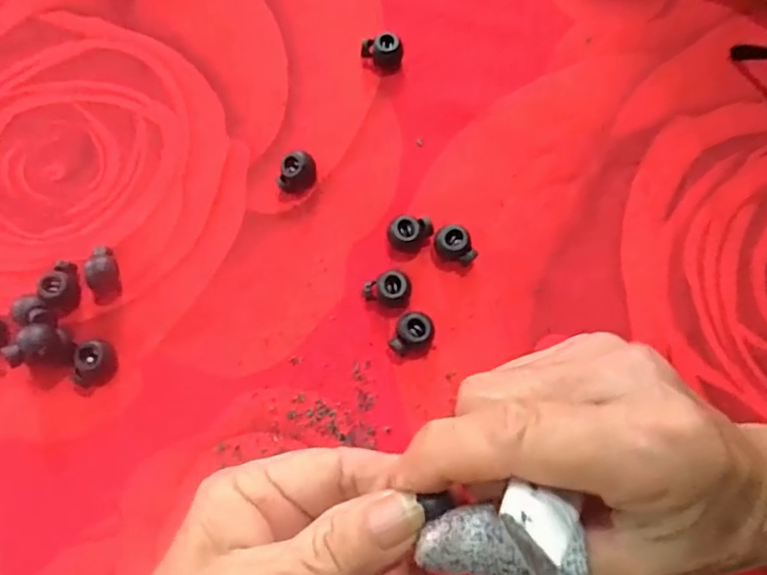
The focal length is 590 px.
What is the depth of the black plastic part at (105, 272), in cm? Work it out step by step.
Edges: (96, 247), (108, 304)
Physical span ≈ 2.4 cm
Span in the image = √((108 - 96)² + (304 - 247)²) = 58 px
Depth = focal length × physical span / span in the image = 590 × 2.4 / 58 = 24.4 cm
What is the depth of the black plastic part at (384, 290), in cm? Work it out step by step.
Edges: (362, 288), (411, 288)
Physical span ≈ 2.1 cm
Span in the image = 411 - 362 = 49 px
Depth = focal length × physical span / span in the image = 590 × 2.1 / 49 = 25.3 cm
